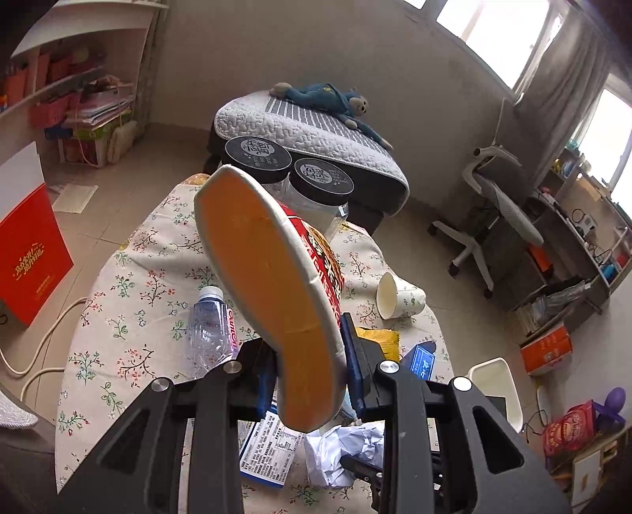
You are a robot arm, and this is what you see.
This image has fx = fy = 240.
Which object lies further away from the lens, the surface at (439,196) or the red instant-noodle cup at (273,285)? The surface at (439,196)
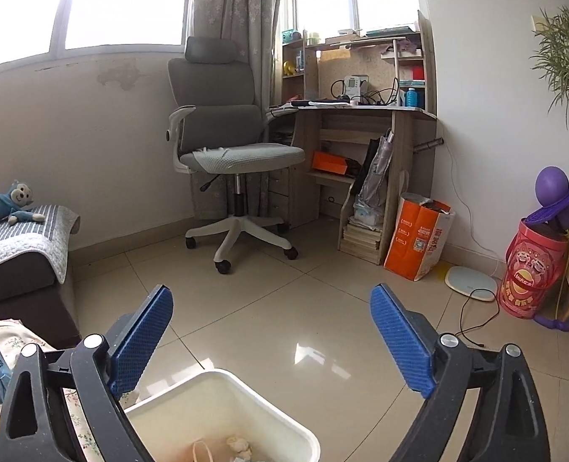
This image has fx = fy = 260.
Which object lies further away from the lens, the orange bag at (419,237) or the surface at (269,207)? The surface at (269,207)
